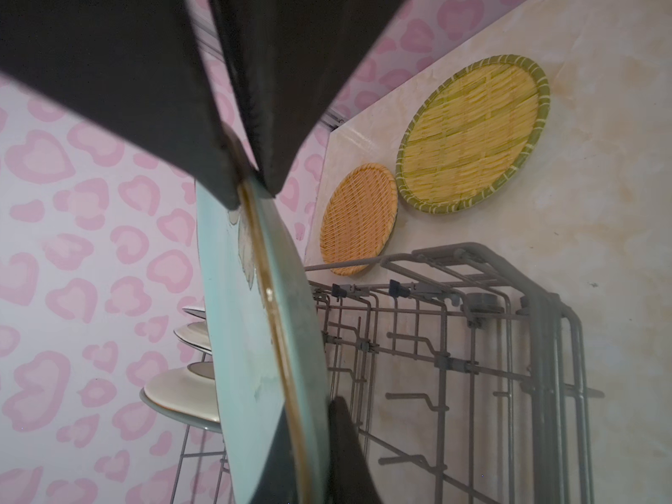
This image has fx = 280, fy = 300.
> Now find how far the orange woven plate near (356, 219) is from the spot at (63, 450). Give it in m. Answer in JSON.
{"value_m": 0.550}
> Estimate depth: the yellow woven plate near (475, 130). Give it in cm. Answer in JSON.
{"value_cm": 35.0}
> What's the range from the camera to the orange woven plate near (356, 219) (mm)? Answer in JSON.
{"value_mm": 481}
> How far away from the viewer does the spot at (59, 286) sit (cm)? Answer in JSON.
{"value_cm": 38.7}
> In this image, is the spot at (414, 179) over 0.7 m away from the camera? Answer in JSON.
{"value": false}
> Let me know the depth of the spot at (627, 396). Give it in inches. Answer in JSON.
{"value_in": 8.3}
